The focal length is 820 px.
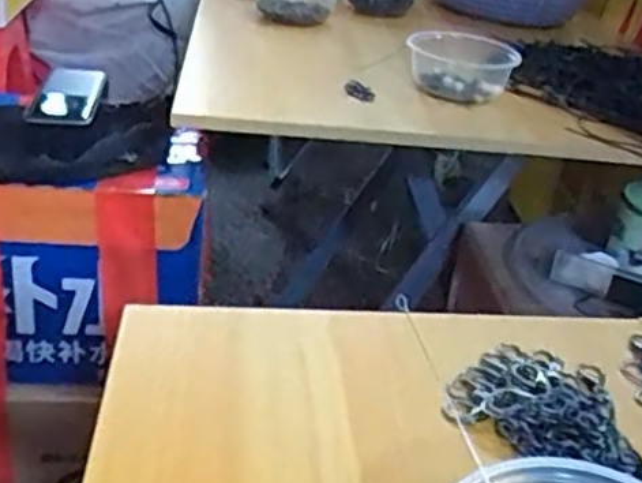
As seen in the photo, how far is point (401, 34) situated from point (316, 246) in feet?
2.42

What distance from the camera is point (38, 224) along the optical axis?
666 millimetres

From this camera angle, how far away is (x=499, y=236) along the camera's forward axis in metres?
0.85

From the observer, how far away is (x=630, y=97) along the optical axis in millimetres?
807

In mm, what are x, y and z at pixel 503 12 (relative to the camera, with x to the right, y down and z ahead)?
(235, -294, 1035)

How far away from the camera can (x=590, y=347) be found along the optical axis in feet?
1.54

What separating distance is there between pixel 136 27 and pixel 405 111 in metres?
0.71

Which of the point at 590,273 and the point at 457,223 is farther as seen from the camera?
the point at 457,223

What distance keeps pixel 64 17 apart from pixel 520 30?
28.45 inches

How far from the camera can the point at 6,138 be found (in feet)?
2.36

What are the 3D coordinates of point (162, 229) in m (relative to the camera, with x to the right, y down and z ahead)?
(-0.129, -0.010, 0.689)

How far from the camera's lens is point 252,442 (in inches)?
14.85

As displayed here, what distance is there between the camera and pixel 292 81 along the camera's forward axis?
0.81m

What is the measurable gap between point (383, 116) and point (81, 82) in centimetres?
27.6

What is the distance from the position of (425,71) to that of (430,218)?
0.692 ft

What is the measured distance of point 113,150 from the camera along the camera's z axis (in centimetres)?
70.3

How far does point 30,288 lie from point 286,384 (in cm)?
36.6

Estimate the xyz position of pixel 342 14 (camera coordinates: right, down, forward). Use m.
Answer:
(0.026, -0.273, 0.976)

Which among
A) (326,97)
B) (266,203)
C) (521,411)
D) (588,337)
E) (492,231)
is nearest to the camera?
(521,411)

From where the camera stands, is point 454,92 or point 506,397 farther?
point 454,92

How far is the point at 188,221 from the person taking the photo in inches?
27.09

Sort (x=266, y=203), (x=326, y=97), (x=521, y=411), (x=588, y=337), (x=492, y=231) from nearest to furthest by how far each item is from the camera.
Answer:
(x=521, y=411), (x=588, y=337), (x=326, y=97), (x=492, y=231), (x=266, y=203)

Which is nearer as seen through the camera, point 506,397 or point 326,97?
point 506,397
